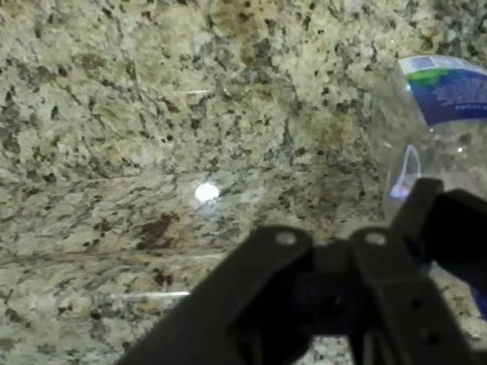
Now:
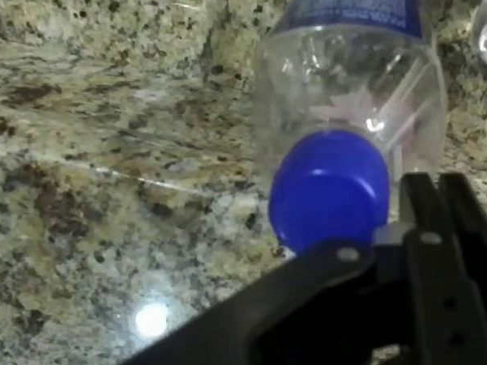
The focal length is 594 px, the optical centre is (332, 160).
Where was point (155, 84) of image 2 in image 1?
[252, 182]
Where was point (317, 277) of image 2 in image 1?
on the gripper
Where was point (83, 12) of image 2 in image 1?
[170, 136]
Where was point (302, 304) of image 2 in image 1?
on the gripper
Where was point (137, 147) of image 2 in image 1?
hidden
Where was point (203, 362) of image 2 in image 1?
on the gripper
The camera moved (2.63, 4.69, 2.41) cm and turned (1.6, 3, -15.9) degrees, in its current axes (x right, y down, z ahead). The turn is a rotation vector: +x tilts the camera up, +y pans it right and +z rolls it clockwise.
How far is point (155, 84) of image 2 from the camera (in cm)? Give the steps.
In image 1: (252, 182)
Lens distortion: small
Without the rotation = (252, 182) rotated by (-1.6, -3, 15.9) degrees = (215, 171)
Shift in y = 171 - 84 = 87 px
Pixels from centre = 171 - 160 = 11 px
Depth = (focal length * move down - pixels from centre * move ahead) / shift = (594 * 4.69 - 11 * 2.41) / 87 = (2785.86 - 26.51) / 87 = 2759.35 / 87 = 31.7 cm
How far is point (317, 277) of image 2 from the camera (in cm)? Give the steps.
In image 1: it moves with the camera, so can't triangulate
Estimated depth ≈ 11.4 cm
